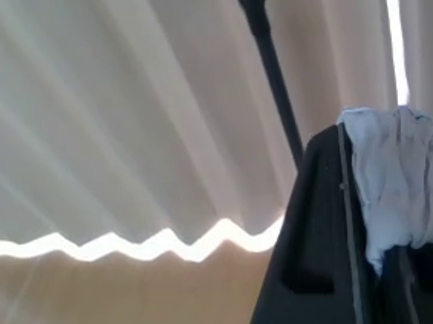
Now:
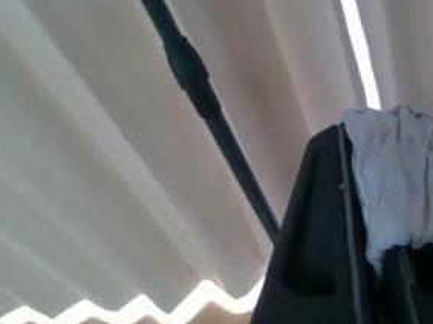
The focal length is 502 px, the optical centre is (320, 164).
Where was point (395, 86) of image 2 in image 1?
[419, 43]
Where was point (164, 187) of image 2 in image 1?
[202, 120]
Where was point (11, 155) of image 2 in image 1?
[72, 75]
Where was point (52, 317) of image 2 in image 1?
[80, 245]
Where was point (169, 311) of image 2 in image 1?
[189, 243]
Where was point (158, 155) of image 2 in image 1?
[201, 88]
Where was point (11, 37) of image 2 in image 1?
out of view
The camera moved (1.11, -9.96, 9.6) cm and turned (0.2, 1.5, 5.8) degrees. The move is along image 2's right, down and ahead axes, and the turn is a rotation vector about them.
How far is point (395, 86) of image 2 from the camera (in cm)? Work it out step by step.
Match in image 1: (419, 43)
Lens distortion: small
Corrected for the turn = (419, 43) rotated by (-0.2, -1.5, -5.8) degrees = (393, 37)
Disparity in y = 37 - 86 = -49 px
Pixels from centre = 37 - 164 = -127 px
Depth = (focal length · move down - pixels from centre · move ahead) / disparity = (502 · (-9.96) - (-127) · 9.6) / (-49) = (-4999.92 - (-1219.2)) / (-49) = -3780.72 / (-49) = 77.2 cm
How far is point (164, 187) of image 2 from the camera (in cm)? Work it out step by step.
Match in image 1: (202, 120)
Lens distortion: small
Corrected for the turn = (202, 120) rotated by (-0.2, -1.5, -5.8) degrees = (184, 134)
Disparity in y = 134 - 187 = -53 px
Pixels from centre = 134 - 164 = -30 px
Depth = (focal length · move down - pixels from centre · move ahead) / disparity = (502 · (-9.96) - (-30) · 9.6) / (-53) = (-4999.92 - (-288)) / (-53) = -4711.92 / (-53) = 88.9 cm
